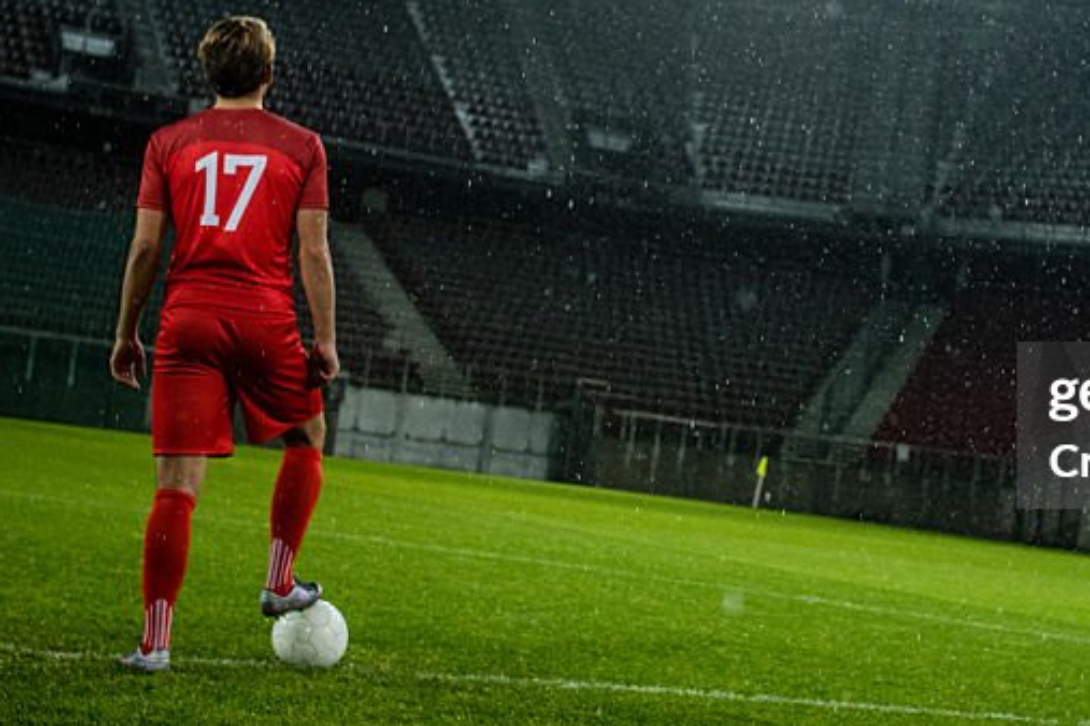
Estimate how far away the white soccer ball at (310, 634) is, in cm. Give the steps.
Edges: (270, 634), (349, 634)
Physical size: about 25.8 cm
Apparent size = 349 - 270 = 79 px
Focal length: about 1820 px
Depth = focal length * physical size / apparent size = 1820 * 25.8 / 79 = 594.4 cm
